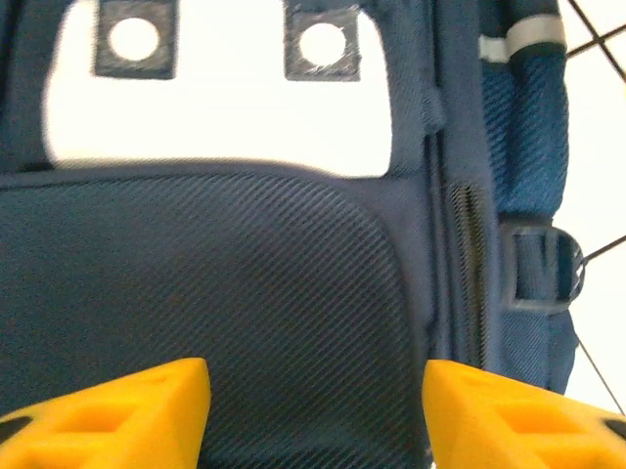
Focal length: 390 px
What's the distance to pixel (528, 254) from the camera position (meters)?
0.142 meters
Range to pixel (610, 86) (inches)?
8.3 inches
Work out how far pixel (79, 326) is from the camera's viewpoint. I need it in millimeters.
111 millimeters
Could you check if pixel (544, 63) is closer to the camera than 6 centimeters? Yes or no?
no
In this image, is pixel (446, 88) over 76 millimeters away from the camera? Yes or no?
yes
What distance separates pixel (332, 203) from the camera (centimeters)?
11.6 centimeters
